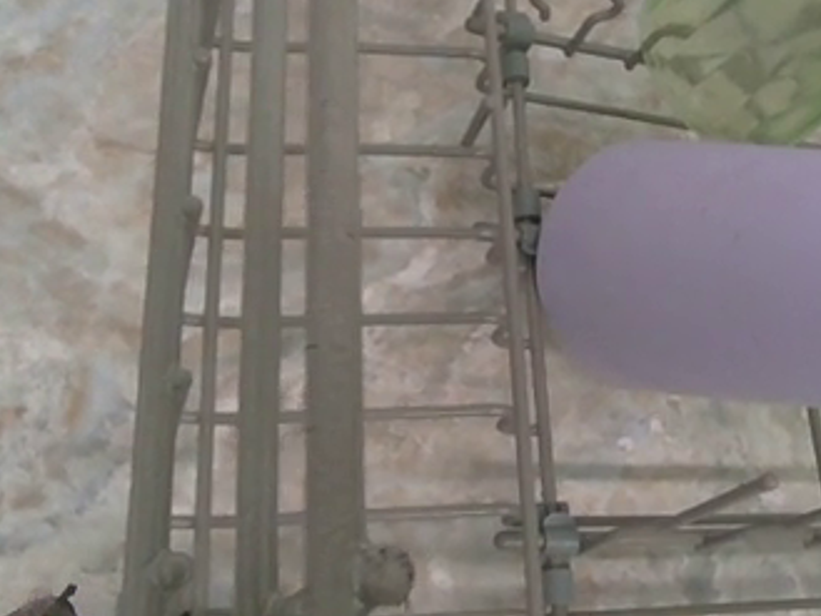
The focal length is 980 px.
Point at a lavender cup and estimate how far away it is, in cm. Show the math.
Pixel: (747, 273)
Opposite edges: (767, 402), (789, 149)
Apparent span = sqrt((789 - 767)^2 + (402 - 149)^2) = 254 px
Real span ≈ 6.5 cm
Depth = focal length * real span / apparent span = 980 * 6.5 / 254 = 25.1 cm
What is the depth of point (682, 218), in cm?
26.4
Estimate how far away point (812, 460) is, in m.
0.391
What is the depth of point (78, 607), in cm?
27.2
